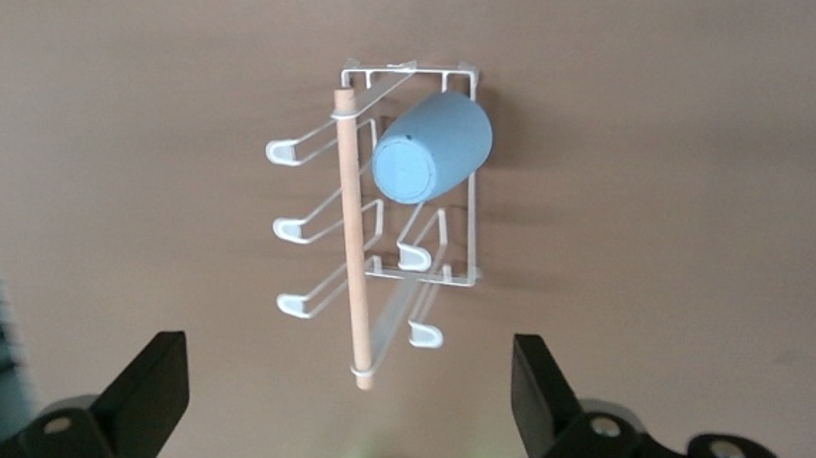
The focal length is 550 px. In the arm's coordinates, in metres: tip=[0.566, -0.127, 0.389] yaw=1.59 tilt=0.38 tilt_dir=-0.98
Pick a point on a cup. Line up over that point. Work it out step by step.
Cup: at (434, 147)
Where the gripper would land: (504, 108)
Offset right in the picture ≈ -0.032 m
Offset up in the picture ≈ 0.001 m
Picture right, in the arm's axes = (cos(yaw), sin(yaw)) = (cos(1.59), sin(1.59)) = (-0.019, 1.000)
Picture up, in the arm's axes = (-sin(yaw), cos(yaw)) = (-1.000, -0.019)
Move = offset right * picture right + offset up * picture up = -0.032 * (-0.019, 1.000) + 0.001 * (-1.000, -0.019) = (0.000, -0.032) m
Goal = tip + move = (0.566, -0.127) + (0.000, -0.032) = (0.566, -0.159) m
Length of the move = sqrt(0.000^2 + (-0.032)^2) = 0.032 m
Lined up before moving (within 0.02 m)? 0.032 >= 0.02, so no
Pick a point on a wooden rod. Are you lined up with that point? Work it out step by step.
Wooden rod: at (350, 238)
Where the gripper would land: (504, 108)
Offset right in the picture ≈ -0.090 m
Offset up in the picture ≈ -0.068 m
Picture right, in the arm's axes = (cos(yaw), sin(yaw)) = (cos(1.59), sin(1.59)) = (-0.019, 1.000)
Picture up, in the arm's axes = (-sin(yaw), cos(yaw)) = (-1.000, -0.019)
Move = offset right * picture right + offset up * picture up = -0.090 * (-0.019, 1.000) + (-0.068) * (-1.000, -0.019) = (0.070, -0.089) m
Goal = tip + move = (0.566, -0.127) + (0.070, -0.089) = (0.636, -0.216) m
Length of the move = sqrt(0.070^2 + (-0.089)^2) = 0.113 m
Lined up (within 0.02 m)? 0.113 >= 0.02, so no
